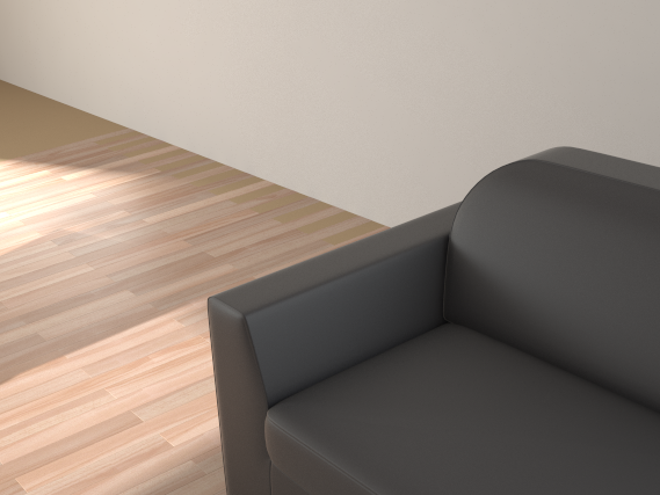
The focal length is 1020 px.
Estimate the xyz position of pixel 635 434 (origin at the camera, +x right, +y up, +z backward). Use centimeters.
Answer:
(58, -36, -208)

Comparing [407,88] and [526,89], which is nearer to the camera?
[526,89]

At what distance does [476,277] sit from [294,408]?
0.57m

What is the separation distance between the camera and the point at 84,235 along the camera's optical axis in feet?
14.5

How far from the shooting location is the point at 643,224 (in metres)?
2.22

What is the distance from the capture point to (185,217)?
4569 millimetres

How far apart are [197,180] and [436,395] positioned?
9.84 ft

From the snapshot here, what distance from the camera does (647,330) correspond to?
7.09ft

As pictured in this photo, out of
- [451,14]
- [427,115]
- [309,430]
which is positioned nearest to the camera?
[309,430]

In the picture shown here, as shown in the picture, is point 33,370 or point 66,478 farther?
point 33,370

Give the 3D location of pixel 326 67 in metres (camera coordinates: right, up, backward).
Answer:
(-0.01, 0.77, -4.35)

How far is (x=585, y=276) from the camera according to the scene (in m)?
2.28

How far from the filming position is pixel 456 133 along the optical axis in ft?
12.7

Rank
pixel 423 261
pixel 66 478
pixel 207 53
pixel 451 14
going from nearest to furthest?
1. pixel 423 261
2. pixel 66 478
3. pixel 451 14
4. pixel 207 53

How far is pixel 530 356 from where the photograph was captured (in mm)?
2365

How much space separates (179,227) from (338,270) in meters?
2.15

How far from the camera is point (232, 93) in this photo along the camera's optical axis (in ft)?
16.3

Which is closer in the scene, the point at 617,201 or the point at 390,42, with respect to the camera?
the point at 617,201

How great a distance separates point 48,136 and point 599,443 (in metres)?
4.54

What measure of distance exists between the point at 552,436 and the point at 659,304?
13.8 inches

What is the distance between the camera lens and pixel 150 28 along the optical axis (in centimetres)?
541

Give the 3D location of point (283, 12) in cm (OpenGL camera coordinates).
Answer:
(-20, 104, -446)

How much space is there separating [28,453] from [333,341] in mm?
1099
